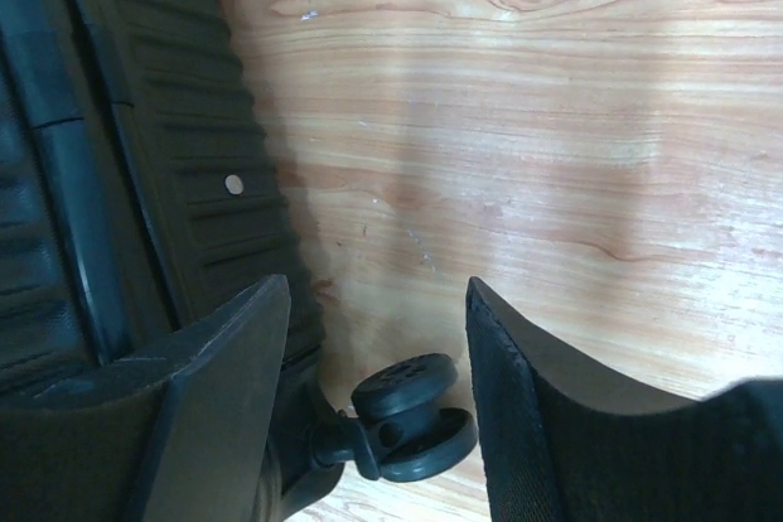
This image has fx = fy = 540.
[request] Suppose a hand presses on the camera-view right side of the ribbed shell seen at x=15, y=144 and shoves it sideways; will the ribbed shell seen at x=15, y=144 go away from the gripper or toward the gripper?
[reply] Away from the gripper.
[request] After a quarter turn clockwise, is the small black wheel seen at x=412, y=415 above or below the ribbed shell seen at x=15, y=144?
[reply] Below.
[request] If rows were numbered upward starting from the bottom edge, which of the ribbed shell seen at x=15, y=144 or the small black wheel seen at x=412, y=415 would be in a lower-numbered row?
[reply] The small black wheel.
